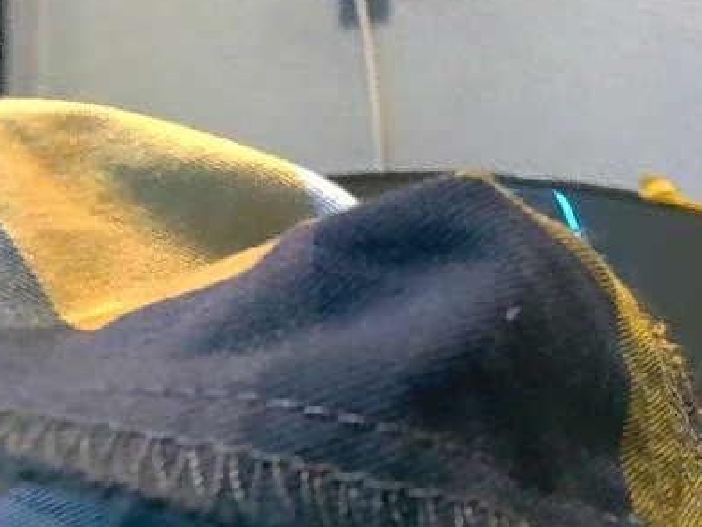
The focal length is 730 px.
Taking depth into account, the cloth @ <404, 411> and pixel <95, 202> are 6.7 centimetres apart.
In camera coordinates, the cloth @ <404, 411> has a depth of 6.6 centimetres.
In the depth comparison of pixel <513, 83> and pixel <99, 440>, the closer one is pixel <99, 440>.
The depth of pixel <599, 345> is 8.0 centimetres.
Of pixel <15, 38> and pixel <54, 452>, the more remote from the camera is pixel <15, 38>.
As the crow flies, pixel <15, 38> to pixel <99, 440> is 89.8 centimetres.
Pixel <95, 202> sits 11.2 centimetres from the camera.
